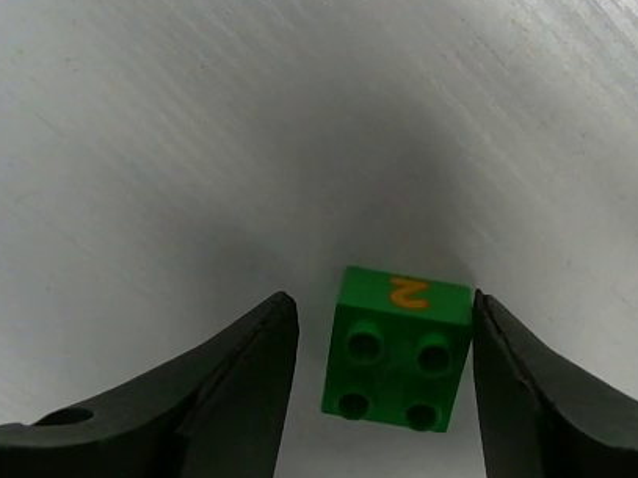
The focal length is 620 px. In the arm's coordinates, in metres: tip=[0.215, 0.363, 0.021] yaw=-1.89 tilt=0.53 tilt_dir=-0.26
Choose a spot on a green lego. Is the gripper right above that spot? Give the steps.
Green lego: pixel (395, 350)
Spot straight below the gripper: (383, 309)
Error right in the picture ≈ 0.004 m
Error up in the picture ≈ -0.003 m
Picture right, in the arm's axes = (cos(yaw), sin(yaw)) = (cos(-1.89), sin(-1.89)) = (-0.314, -0.949)
Picture up, in the arm's axes = (-sin(yaw), cos(yaw)) = (0.949, -0.314)
Move = error right · picture right + error up · picture up = 0.004 · (-0.314, -0.949) + (-0.003) · (0.949, -0.314) = (-0.004, -0.003) m
Goal = tip + move = (0.215, 0.363) + (-0.004, -0.003) = (0.211, 0.360) m
Distance to move = √((-0.004)² + (-0.003)²) = 0.005 m
Lined up (within 0.02 m)? 0.005 < 0.02, so yes
